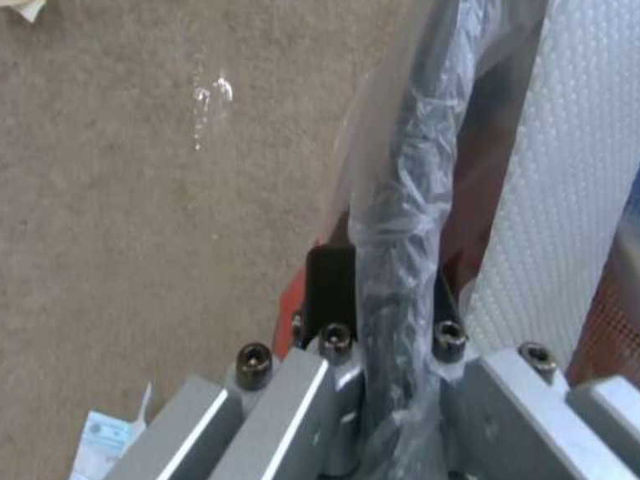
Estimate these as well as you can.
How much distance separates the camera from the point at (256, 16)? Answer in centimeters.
Looks like 50.9 centimeters.
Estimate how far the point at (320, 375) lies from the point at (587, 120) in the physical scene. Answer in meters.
About 0.098 meters.
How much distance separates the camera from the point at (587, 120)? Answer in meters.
0.118 meters, roughly.
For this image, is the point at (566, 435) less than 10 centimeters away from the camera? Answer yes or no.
Yes
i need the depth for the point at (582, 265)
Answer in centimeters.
14.7 centimeters, roughly.
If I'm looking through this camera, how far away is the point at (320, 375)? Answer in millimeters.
Approximately 83 millimeters.
